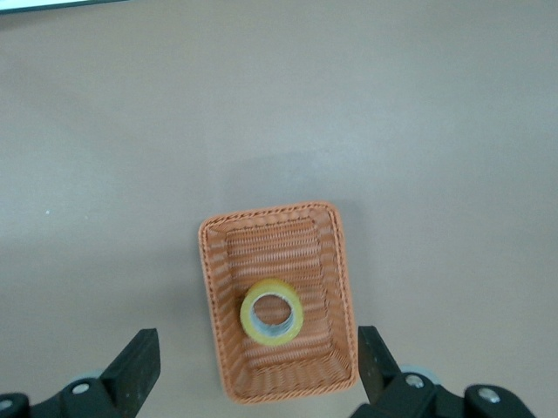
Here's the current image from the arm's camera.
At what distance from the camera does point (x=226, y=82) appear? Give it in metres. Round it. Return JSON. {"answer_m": 0.61}
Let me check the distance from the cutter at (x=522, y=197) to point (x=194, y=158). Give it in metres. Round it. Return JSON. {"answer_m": null}
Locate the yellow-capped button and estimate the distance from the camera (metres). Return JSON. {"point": null, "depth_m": null}
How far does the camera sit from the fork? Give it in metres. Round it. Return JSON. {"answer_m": null}
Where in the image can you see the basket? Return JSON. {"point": [336, 261]}
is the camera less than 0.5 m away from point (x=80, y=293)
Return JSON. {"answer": false}
